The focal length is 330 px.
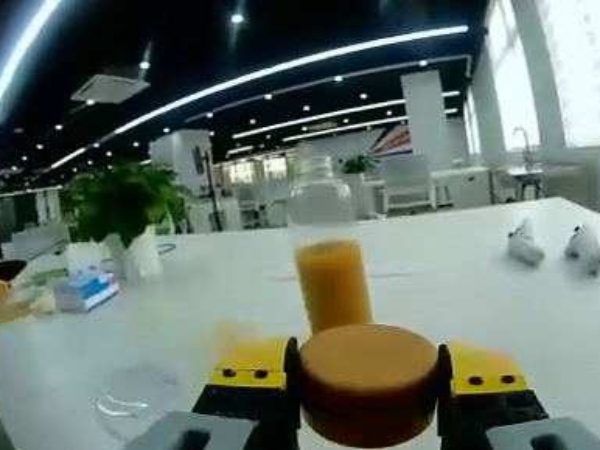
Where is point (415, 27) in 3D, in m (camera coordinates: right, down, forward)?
(1.393, -2.558, 3.501)

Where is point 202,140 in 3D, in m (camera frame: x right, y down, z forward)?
(-1.638, -1.321, 5.142)

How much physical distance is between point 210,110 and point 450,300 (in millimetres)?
5487

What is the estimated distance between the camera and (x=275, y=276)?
0.67m

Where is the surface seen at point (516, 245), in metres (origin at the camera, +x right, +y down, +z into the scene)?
(0.358, 0.045, 0.468)

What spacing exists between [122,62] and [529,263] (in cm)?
433.2

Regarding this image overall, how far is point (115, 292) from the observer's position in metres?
0.68

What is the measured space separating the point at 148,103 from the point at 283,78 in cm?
225.8

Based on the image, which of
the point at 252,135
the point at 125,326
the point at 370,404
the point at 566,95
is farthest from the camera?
the point at 252,135

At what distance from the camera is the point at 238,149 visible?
521.5 cm

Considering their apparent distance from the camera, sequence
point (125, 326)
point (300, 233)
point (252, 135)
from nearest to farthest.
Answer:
1. point (300, 233)
2. point (125, 326)
3. point (252, 135)

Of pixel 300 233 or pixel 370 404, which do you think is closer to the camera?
pixel 370 404

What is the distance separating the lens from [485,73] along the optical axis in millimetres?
3673

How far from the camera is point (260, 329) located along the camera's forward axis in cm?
44.0

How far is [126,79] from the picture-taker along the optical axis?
3344mm

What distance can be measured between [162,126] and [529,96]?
554.2 centimetres

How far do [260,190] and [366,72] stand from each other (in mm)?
2377

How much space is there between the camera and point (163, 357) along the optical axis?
0.38m

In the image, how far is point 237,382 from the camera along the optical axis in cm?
8.1

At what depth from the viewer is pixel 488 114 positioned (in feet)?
12.82

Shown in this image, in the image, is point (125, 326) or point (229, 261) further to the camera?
point (229, 261)

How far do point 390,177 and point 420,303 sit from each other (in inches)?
107.14
